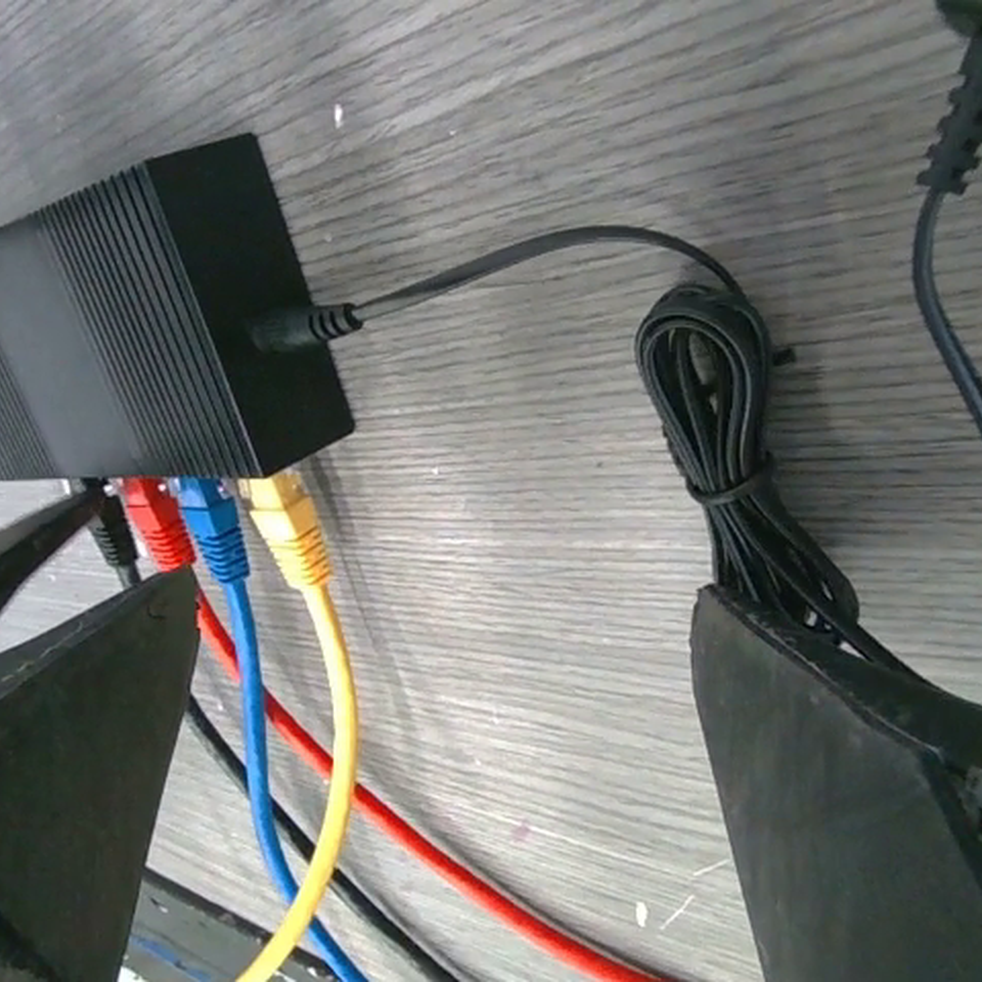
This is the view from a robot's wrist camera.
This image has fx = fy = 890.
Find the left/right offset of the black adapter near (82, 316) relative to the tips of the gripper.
It comes to 81mm left.

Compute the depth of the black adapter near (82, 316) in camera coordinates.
Its depth is about 198mm.

